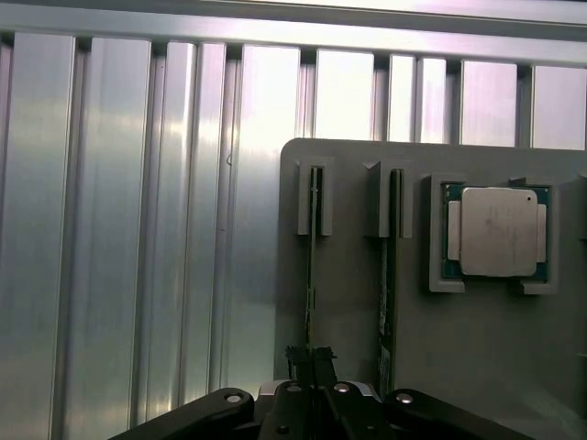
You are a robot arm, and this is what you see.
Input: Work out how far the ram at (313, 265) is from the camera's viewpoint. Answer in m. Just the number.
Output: 0.166
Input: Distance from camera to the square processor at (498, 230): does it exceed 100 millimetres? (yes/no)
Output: Yes
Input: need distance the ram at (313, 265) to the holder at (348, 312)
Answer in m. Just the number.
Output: 0.036
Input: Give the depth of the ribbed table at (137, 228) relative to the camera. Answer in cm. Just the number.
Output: 18.7
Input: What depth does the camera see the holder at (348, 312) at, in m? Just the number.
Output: 0.183
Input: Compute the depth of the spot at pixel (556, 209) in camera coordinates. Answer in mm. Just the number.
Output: 176
